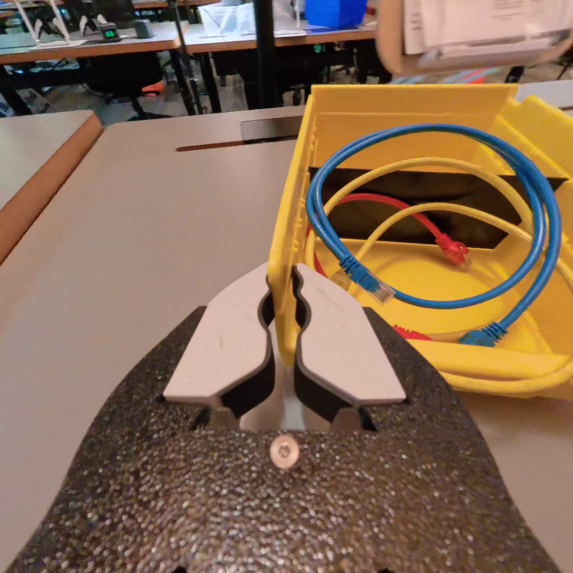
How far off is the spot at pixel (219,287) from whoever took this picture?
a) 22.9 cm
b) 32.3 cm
a) 22.9 cm
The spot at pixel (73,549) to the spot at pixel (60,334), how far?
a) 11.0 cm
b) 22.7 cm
b) 22.7 cm
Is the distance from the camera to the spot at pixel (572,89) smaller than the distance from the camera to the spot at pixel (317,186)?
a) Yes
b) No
b) No
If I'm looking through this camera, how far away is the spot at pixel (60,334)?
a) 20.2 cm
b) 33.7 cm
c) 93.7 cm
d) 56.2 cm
a) 20.2 cm
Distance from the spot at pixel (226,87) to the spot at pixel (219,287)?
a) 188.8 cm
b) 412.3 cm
b) 412.3 cm
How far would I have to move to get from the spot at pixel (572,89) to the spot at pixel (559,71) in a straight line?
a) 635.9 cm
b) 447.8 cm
b) 447.8 cm
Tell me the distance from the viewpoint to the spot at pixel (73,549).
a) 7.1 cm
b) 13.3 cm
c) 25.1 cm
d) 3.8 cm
d) 3.8 cm
